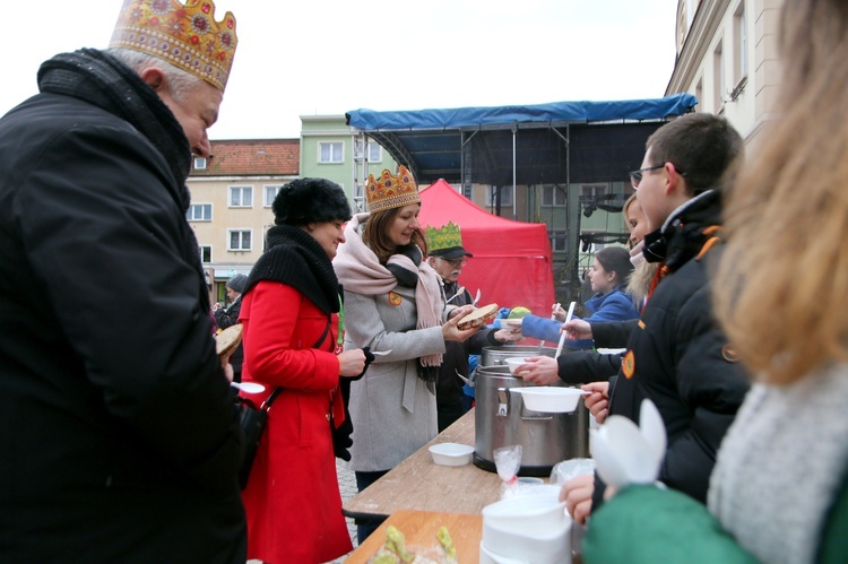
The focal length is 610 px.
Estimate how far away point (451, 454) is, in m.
2.595
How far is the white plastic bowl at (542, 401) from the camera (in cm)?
215.2
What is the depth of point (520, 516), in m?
1.386
